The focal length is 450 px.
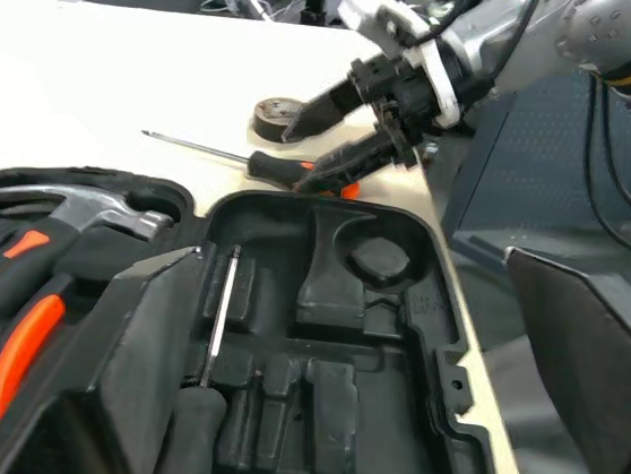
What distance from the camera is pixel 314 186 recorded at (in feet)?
1.02

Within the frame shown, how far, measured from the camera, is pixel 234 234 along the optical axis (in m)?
0.27

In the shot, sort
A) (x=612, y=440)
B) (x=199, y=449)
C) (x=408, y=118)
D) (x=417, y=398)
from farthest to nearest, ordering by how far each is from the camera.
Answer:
(x=408, y=118), (x=417, y=398), (x=199, y=449), (x=612, y=440)

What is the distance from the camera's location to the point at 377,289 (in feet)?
0.84

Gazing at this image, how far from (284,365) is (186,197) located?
129mm

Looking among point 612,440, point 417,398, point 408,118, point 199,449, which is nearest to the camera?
point 612,440

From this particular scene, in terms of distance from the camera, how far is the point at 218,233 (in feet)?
0.87

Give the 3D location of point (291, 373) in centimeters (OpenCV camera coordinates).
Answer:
(-1.1, 6.1, 19.9)

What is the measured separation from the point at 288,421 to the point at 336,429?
0.02 metres

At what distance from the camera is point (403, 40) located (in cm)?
27.2

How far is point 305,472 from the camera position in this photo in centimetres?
17.8

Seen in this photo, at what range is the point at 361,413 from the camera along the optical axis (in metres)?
0.21

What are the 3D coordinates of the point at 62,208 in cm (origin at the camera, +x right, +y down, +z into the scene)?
(-14.9, -1.7, 26.2)

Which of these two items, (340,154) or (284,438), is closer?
(284,438)

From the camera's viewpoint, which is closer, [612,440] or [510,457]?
[612,440]

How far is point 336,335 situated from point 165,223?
0.397ft

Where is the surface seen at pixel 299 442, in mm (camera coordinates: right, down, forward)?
(-7, 86, 185)

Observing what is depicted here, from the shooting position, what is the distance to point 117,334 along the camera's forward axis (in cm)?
6.4

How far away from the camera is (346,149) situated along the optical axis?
307 mm

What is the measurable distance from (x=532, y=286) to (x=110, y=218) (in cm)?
24.0

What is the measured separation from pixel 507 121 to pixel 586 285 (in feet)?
3.81

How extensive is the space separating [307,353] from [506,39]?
8.86 inches

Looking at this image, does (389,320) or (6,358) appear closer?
(6,358)
